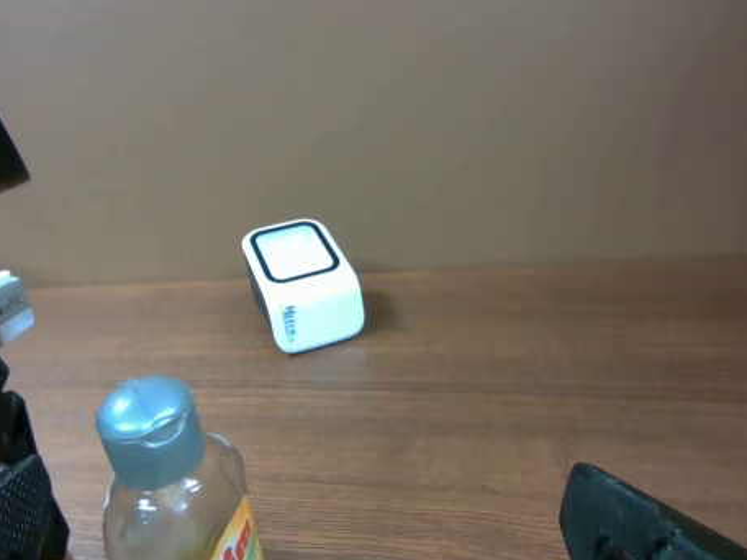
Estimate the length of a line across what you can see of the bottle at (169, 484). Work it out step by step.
True span: about 4.8 cm
Edges: (110, 488), (244, 480)
Apparent span = sqrt((244 - 110)^2 + (488 - 480)^2) = 134 px
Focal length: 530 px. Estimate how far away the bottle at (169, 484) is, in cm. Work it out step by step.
Distance from the camera = focal length * true span / apparent span = 530 * 4.8 / 134 = 19.0 cm
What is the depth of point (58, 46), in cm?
57.6
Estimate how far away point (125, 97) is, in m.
0.59
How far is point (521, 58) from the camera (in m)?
0.50
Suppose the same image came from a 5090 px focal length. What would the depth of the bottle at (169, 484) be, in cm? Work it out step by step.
Distance from the camera = focal length * true span / apparent span = 5090 * 4.8 / 134 = 182.3 cm
